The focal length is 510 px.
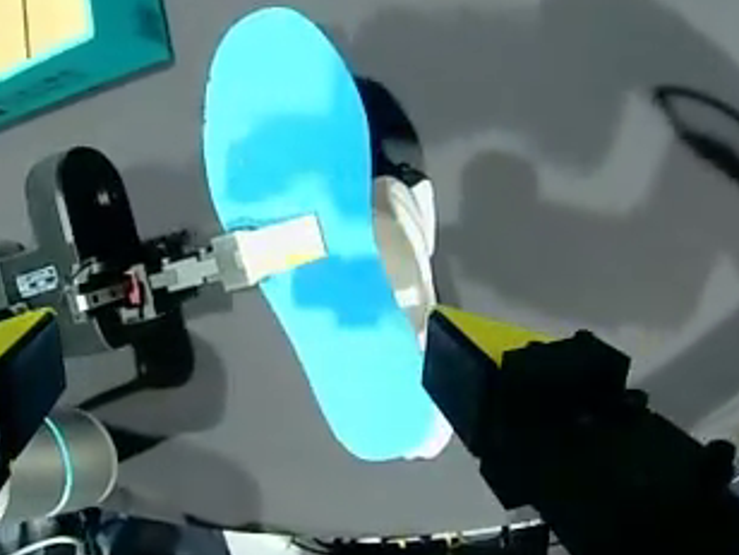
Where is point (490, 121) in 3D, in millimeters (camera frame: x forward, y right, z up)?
(457, 118, 139)

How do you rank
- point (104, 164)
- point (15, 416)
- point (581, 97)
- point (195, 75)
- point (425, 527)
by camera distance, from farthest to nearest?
point (425, 527), point (195, 75), point (581, 97), point (104, 164), point (15, 416)

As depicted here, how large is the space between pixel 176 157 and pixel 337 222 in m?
0.348

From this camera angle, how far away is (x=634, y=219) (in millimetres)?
458

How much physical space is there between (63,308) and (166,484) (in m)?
0.507

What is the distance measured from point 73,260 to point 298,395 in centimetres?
37.2

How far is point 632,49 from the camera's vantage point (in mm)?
416

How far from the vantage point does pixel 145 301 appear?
23.5 cm

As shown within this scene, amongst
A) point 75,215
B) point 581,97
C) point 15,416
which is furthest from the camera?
point 581,97

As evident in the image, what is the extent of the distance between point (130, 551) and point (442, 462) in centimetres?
157.8

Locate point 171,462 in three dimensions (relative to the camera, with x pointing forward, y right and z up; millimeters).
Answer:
(626, -245, -264)

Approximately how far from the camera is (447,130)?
0.466 metres

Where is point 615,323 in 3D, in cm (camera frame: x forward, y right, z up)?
(48.6, 25.5, -6.2)

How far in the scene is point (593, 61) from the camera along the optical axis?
0.426 m

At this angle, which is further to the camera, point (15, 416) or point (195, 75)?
point (195, 75)

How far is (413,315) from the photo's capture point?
41.2cm

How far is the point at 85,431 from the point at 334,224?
287 mm

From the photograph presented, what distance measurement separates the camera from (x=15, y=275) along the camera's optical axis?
0.229 metres

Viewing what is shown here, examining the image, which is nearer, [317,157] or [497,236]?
[317,157]

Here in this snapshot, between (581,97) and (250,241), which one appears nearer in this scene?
(250,241)

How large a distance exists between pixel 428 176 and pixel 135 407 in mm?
468

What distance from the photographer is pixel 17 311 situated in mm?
226

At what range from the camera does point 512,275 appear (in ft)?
1.610
